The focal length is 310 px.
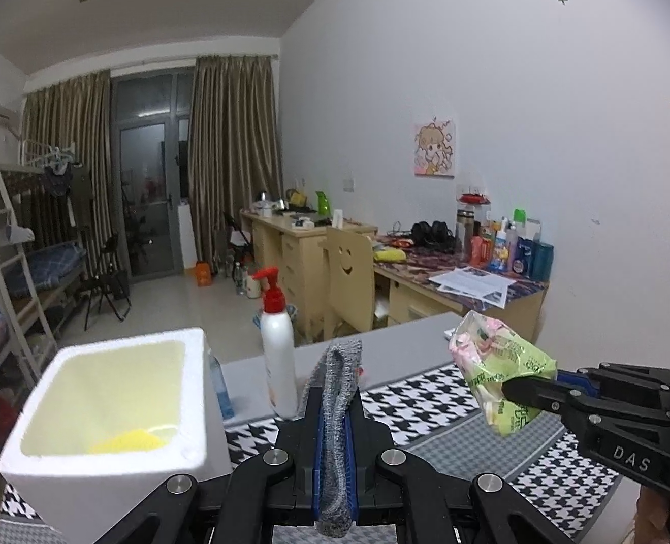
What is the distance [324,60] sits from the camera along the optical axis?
2416 mm

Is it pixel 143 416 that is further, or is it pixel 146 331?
pixel 146 331

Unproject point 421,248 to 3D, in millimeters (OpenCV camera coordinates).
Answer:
(406, -118, 1432)

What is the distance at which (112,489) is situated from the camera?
11.7 centimetres

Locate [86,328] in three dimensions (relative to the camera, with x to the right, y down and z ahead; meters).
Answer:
(-2.259, 0.419, 2.142)

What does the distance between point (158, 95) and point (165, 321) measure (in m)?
2.81

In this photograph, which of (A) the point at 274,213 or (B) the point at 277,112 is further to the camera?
(B) the point at 277,112

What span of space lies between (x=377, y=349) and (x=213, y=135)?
357.7 cm

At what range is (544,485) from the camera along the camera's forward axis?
9.47 inches

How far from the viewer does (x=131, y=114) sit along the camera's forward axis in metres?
2.86

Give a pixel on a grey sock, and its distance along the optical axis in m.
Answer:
[339,419], 0.095 m

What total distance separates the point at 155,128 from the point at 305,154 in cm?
194.0

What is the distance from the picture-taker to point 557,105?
2.840ft

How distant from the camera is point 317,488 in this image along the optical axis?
6.6 centimetres

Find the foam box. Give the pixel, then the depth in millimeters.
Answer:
[127, 393], 257 millimeters

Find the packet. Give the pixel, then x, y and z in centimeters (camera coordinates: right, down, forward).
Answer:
(498, 363), at (9.8, 5.1, 16.2)

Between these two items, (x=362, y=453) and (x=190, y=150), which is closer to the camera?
(x=362, y=453)

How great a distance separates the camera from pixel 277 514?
0.191ft

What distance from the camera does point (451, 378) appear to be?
1.546ft

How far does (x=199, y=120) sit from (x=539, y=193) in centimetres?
352.3
